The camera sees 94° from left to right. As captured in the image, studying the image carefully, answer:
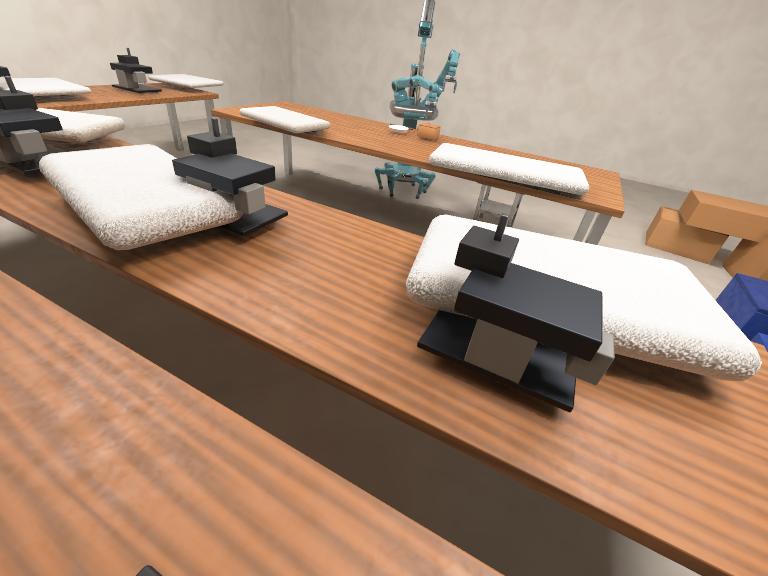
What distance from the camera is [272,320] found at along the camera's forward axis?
42.26 inches

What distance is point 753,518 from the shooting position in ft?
2.41

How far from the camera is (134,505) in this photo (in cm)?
64.8

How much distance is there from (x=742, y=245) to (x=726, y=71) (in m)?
3.15

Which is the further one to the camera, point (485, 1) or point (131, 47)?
point (485, 1)

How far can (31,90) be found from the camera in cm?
279.8

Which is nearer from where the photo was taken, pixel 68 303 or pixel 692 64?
pixel 68 303

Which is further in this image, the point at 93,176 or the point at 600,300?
the point at 93,176

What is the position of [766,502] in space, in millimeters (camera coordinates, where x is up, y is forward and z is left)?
(-457, 766, -815)

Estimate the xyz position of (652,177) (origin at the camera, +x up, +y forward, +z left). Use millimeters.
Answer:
(1741, 5663, -4231)

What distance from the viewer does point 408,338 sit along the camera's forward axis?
107.0cm

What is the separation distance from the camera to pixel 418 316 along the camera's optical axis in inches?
45.71

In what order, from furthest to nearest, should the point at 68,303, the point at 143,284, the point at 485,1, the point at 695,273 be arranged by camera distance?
the point at 485,1 > the point at 695,273 > the point at 68,303 > the point at 143,284

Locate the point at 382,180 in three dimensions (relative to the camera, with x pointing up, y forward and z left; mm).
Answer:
(1353, 4524, 19)

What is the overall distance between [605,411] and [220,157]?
1.57 metres

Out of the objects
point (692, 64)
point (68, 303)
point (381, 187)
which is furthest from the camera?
point (692, 64)

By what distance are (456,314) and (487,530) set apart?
0.89 metres

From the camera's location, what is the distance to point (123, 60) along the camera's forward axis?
11.750 feet

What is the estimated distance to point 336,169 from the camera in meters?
4.69

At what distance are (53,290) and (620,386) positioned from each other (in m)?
2.95

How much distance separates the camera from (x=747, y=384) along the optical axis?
41.69 inches

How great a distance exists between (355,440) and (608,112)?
6308 mm

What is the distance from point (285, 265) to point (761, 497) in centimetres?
140.5
